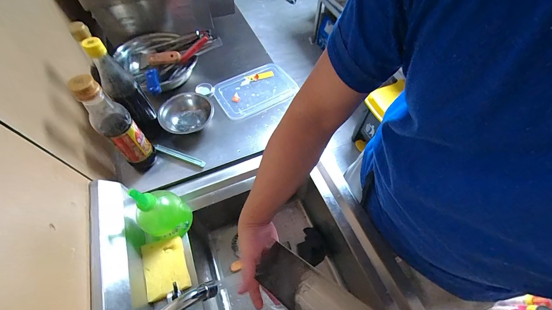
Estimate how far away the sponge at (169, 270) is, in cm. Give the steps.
Edge pixels: (151, 242), (164, 298)
True size ≈ 10.8 cm
Size in the image = √((164 − 151)² + (298 − 242)²) = 57 px
Focal length ≈ 240 px
Distance from the camera = focal length × true size / size in the image = 240 × 10.8 / 57 = 45.5 cm
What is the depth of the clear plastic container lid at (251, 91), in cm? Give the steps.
Edge pixels: (220, 105), (290, 76)
True size ≈ 22.5 cm
Size in the image = √((290 − 220)² + (105 − 76)²) = 76 px
Distance from the camera = focal length × true size / size in the image = 240 × 22.5 / 76 = 71.1 cm
